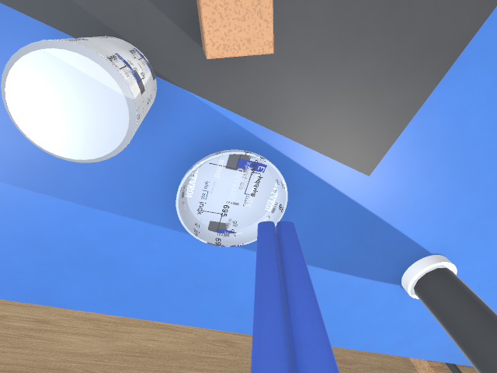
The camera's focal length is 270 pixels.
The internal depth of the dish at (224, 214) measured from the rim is 19 mm.
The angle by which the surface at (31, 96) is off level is 0 deg.
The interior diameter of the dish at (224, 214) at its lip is 126 mm.
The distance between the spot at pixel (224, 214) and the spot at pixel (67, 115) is 213 mm.
